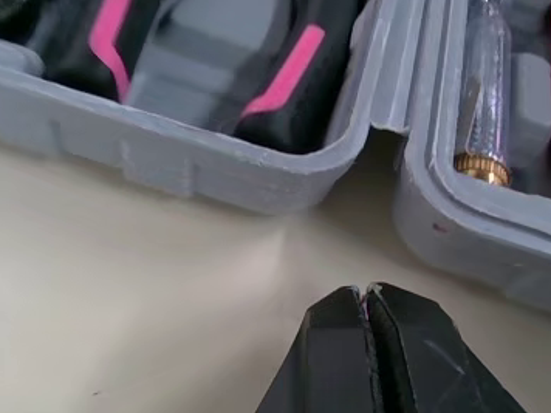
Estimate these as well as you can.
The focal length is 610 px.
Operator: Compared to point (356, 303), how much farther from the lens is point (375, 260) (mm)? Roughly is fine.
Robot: 34mm
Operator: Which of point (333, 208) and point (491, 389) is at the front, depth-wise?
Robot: point (491, 389)
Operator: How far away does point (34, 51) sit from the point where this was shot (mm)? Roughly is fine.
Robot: 120mm
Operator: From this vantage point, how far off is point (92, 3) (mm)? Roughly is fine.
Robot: 121mm
